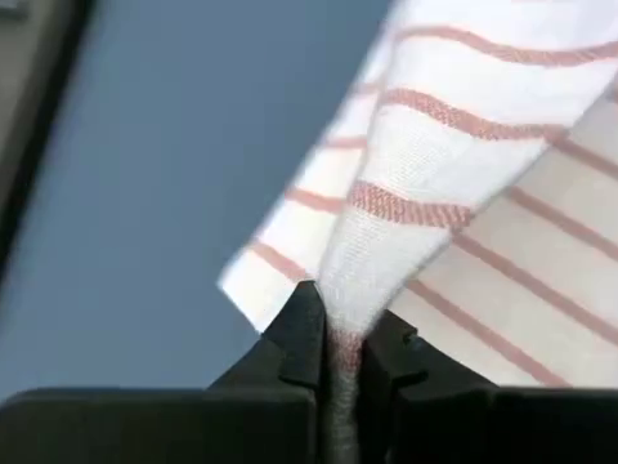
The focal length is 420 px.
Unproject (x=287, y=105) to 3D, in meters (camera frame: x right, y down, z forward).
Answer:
(-0.013, -0.076, 0.250)

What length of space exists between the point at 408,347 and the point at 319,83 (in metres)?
0.206

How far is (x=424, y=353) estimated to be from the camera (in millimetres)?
69

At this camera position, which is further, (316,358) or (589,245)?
(589,245)

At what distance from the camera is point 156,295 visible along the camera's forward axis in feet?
0.834

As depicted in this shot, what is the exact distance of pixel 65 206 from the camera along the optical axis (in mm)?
285

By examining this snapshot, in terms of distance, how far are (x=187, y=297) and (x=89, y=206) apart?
101mm

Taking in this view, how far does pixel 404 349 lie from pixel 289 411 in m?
0.039

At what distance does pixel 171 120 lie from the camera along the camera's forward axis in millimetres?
271

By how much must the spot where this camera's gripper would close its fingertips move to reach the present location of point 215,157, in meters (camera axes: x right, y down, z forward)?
(-0.063, -0.066, 0.149)

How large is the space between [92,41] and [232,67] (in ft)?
0.406

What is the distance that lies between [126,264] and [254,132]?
118 millimetres

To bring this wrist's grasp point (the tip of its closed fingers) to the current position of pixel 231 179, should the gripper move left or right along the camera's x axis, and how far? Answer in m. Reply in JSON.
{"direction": "left", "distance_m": 0.052}

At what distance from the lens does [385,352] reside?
0.069m

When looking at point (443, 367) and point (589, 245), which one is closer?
point (443, 367)

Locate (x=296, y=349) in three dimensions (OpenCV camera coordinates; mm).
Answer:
(-2, 20, 69)

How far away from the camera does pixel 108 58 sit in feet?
0.966

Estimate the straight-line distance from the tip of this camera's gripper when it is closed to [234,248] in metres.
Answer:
0.144

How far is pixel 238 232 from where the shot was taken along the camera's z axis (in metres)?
0.246

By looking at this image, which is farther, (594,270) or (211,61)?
(211,61)

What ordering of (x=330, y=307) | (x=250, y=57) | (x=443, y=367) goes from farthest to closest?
(x=250, y=57)
(x=330, y=307)
(x=443, y=367)

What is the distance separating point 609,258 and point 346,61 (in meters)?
0.166

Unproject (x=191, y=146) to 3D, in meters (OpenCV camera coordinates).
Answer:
(-0.076, -0.055, 0.264)

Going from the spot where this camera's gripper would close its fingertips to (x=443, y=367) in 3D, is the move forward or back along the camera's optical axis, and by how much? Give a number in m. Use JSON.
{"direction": "back", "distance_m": 0.046}

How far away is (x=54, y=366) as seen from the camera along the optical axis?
0.872ft

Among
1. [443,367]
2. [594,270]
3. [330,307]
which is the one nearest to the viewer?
[443,367]

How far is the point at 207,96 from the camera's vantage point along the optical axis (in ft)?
0.874
